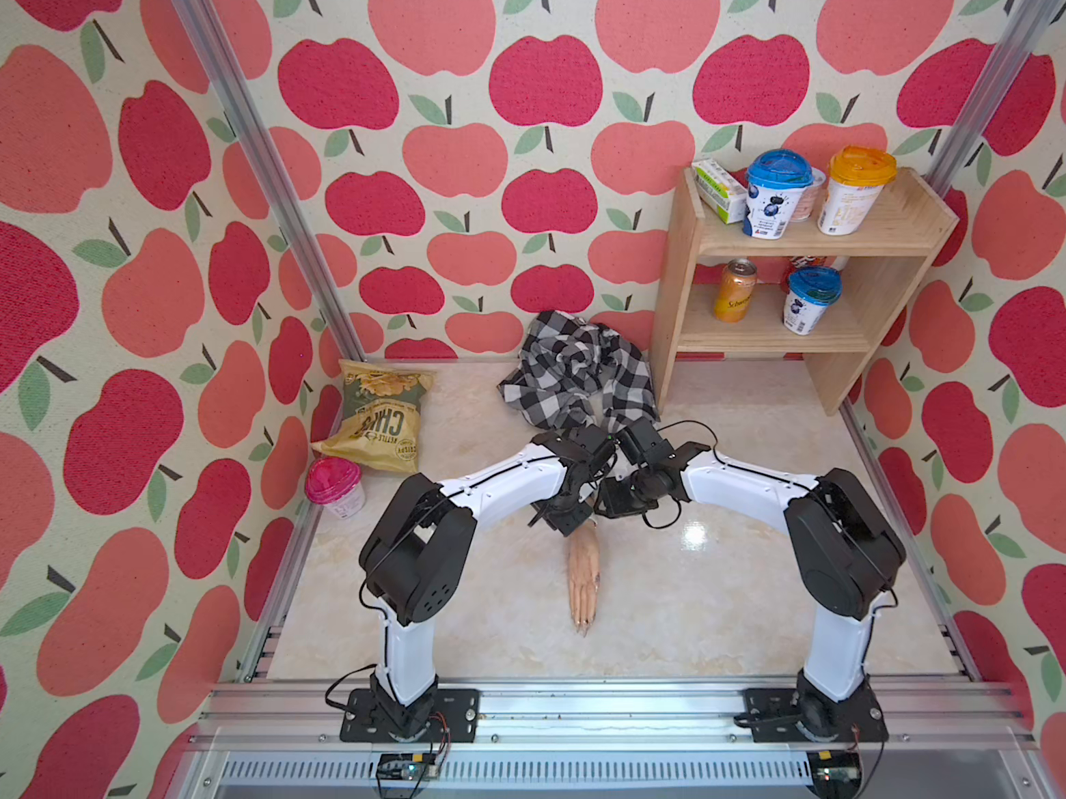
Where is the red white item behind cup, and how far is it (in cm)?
(838, 262), 106.5 cm
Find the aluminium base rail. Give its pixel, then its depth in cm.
(543, 732), 76.1 cm
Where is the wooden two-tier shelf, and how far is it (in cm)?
(899, 229), 82.9 cm
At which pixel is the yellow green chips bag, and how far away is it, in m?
(380, 405), 1.041 m
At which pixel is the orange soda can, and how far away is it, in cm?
(736, 281), 93.3 cm
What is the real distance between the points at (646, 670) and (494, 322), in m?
0.791
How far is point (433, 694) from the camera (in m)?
0.680
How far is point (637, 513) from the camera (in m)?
0.858
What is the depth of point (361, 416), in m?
1.063
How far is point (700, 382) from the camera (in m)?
1.192
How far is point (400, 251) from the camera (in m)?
1.044
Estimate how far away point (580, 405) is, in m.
1.064
